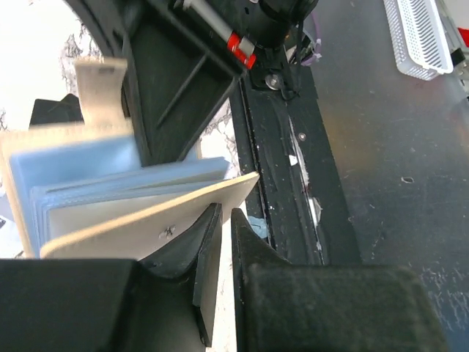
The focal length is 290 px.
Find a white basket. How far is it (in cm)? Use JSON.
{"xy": [418, 33], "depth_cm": 58.7}
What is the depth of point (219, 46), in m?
0.150
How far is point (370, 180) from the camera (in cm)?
44.4
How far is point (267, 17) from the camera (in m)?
0.413
